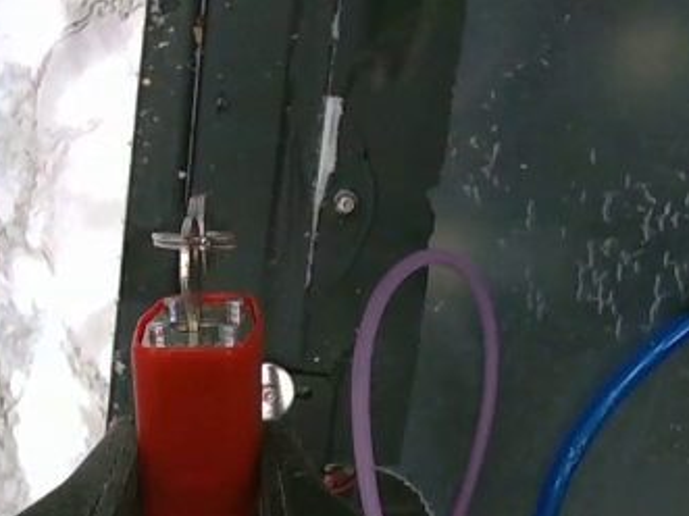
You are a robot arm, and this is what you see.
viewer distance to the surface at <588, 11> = 0.431 metres
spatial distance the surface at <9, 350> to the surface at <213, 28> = 0.177 metres
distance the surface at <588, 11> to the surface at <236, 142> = 0.187 metres
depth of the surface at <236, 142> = 0.389 metres
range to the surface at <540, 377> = 0.451 metres
